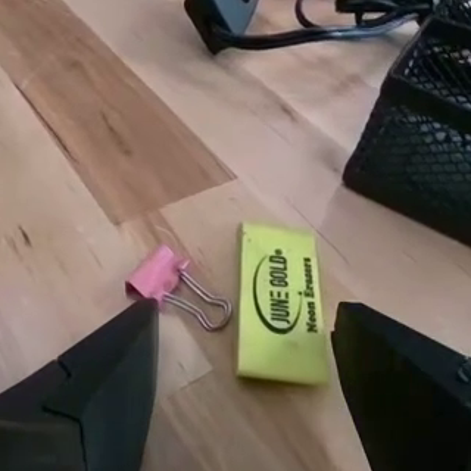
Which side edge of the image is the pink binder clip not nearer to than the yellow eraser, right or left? right
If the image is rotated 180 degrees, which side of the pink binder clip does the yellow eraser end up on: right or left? left
